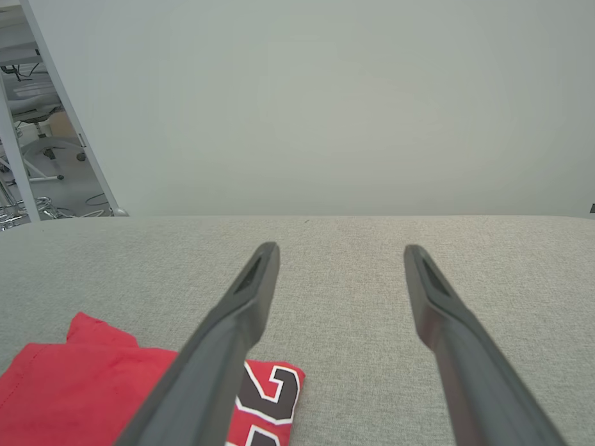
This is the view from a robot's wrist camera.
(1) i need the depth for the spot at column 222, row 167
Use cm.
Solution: 75.2
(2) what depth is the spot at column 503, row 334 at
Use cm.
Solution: 24.4
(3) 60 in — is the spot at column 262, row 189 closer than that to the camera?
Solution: Yes.
